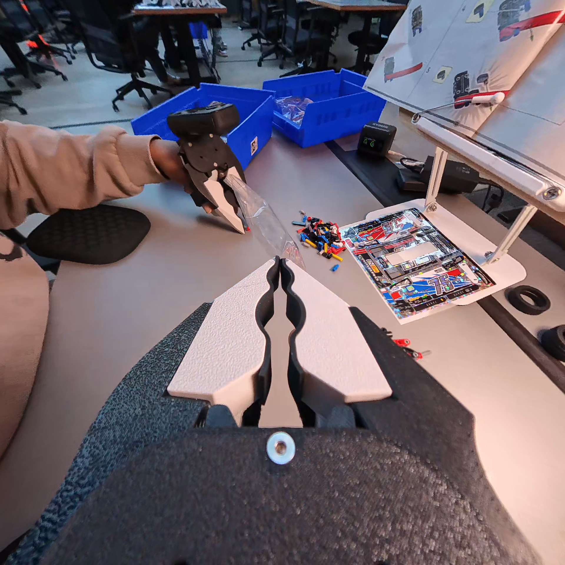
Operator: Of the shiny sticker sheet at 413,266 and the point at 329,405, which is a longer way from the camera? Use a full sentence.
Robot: Between the shiny sticker sheet at 413,266 and the point at 329,405, the more distant from the lens is the shiny sticker sheet at 413,266.
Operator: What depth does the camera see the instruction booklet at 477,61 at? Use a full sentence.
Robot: The z-distance from the camera to the instruction booklet at 477,61 is 26.0 cm.
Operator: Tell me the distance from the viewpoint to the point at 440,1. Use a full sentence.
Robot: From the viewpoint of this photo, the point at 440,1 is 30.4 cm away.
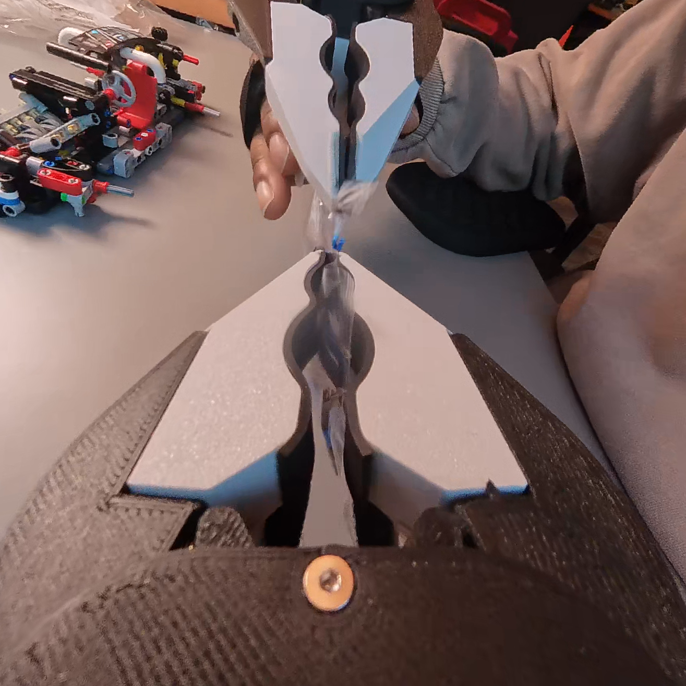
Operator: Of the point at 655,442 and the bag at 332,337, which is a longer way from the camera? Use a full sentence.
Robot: Between the point at 655,442 and the bag at 332,337, the more distant from the lens is the point at 655,442.
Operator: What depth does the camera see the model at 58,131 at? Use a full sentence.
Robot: The z-distance from the camera to the model at 58,131 is 23.9 cm.
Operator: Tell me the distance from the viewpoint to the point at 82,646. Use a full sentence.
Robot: From the viewpoint of this photo, the point at 82,646 is 4.8 cm away.
